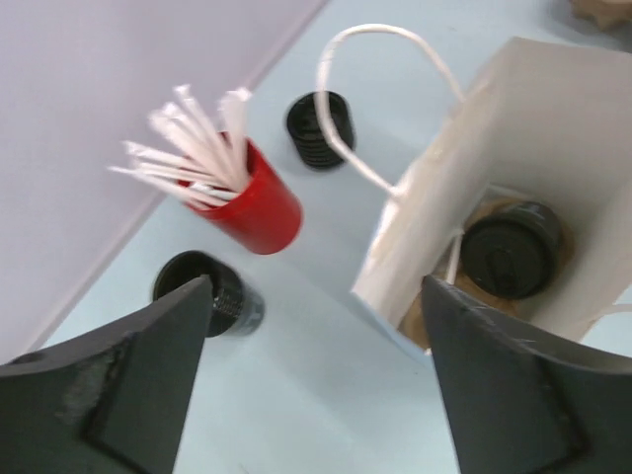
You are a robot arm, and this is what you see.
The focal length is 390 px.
Question: What's the camera's distance to the surface at [96, 82]? (in cm)
Answer: 50.0 centimeters

Question: Order the surface at [1, 106] and the surface at [526, 269] by distance to the camera: which is closest?
Answer: the surface at [526, 269]

Question: distance from camera to the surface at [473, 278]? (in cm)
Answer: 39.4 centimeters

Question: Which is at less depth: the surface at [508, 296] or the surface at [416, 127]?
Answer: the surface at [508, 296]

Question: distance camera the surface at [519, 98]
(in cm)
Answer: 30.6 centimeters

Question: Compute the norm of the vector from the surface at [519, 98] to the surface at [96, 82]. (in cm)
Answer: 50.2 centimeters

Question: distance from the surface at [1, 106] to the surface at [526, 269]? (in cm)
Answer: 58.8 centimeters

